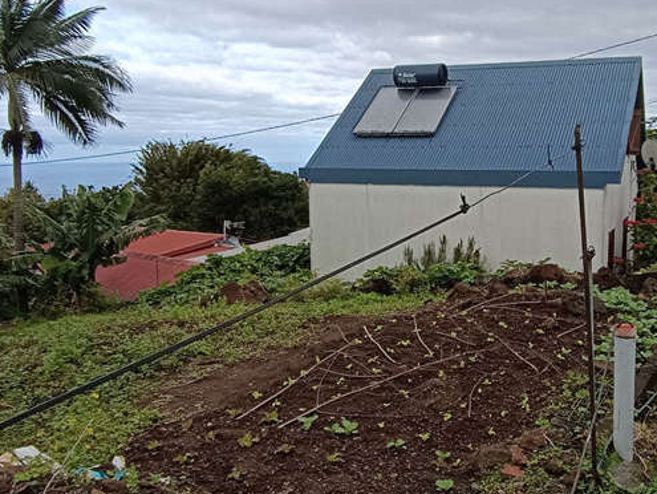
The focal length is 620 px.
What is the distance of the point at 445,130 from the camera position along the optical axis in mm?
11937

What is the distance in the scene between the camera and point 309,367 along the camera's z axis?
5.98m

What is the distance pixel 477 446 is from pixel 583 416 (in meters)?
0.94

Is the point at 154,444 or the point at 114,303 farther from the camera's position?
the point at 114,303

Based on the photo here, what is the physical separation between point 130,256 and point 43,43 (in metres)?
6.64

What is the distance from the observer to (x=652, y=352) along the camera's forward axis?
5.49 meters

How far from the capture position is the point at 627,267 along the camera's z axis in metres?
10.6

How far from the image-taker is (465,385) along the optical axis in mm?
5253

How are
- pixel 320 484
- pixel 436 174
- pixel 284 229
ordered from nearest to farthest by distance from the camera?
pixel 320 484
pixel 436 174
pixel 284 229

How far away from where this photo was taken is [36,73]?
19776mm

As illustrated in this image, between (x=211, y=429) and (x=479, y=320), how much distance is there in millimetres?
3374

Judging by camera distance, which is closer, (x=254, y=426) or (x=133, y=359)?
(x=254, y=426)

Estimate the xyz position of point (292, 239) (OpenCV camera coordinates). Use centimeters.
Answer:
(-95, -21, 2035)

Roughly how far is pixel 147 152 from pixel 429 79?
99.3 feet

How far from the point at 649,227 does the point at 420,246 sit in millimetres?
4601

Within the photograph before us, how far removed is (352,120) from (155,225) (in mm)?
4633

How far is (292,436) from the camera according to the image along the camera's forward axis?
4575 millimetres

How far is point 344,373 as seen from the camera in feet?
18.8

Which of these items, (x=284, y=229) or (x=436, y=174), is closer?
(x=436, y=174)

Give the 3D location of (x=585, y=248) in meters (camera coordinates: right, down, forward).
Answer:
(1.50, 0.01, 3.37)

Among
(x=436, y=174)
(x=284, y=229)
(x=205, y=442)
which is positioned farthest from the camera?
(x=284, y=229)

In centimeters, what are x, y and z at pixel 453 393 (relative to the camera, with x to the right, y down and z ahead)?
(107, 124, 507)

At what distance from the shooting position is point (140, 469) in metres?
4.32
